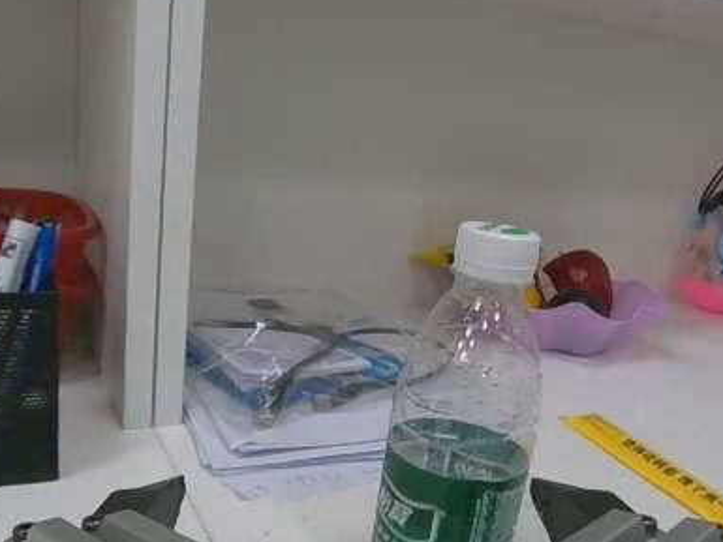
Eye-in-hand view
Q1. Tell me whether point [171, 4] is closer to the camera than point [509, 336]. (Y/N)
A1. N.

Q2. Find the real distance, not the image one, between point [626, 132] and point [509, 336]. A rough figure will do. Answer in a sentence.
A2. The distance is about 28 in.

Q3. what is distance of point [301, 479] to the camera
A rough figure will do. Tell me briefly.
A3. Close to 17 in.

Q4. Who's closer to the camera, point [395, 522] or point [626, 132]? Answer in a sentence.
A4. Point [395, 522] sits closer.

